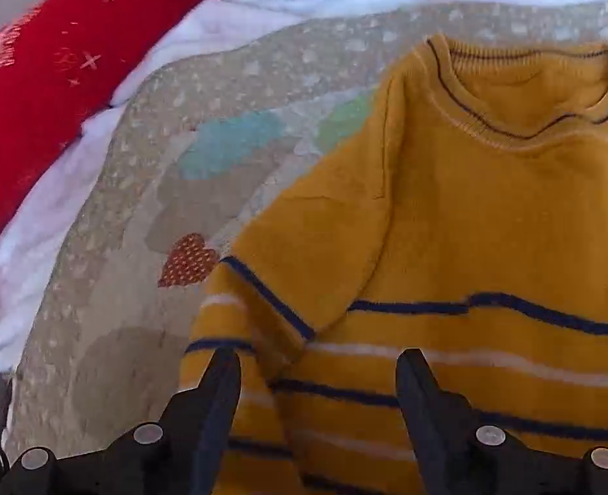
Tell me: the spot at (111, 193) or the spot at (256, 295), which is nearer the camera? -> The spot at (256, 295)
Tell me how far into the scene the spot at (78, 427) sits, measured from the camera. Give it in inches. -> About 9.5 inches
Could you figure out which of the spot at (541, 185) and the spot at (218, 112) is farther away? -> The spot at (218, 112)
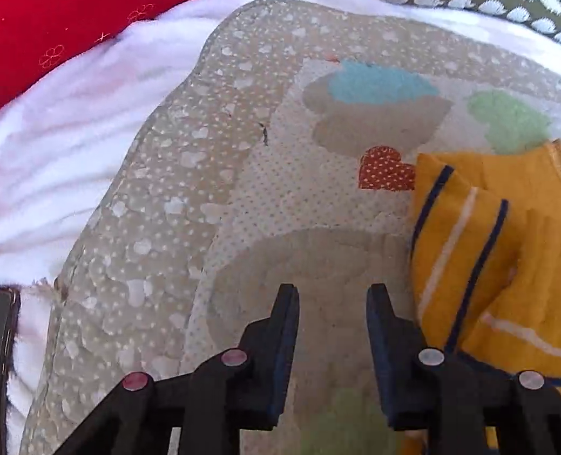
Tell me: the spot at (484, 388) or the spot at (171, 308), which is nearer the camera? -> The spot at (484, 388)
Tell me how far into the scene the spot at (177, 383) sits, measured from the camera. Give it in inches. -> About 3.0 inches
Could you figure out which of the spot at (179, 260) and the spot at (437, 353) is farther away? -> The spot at (179, 260)
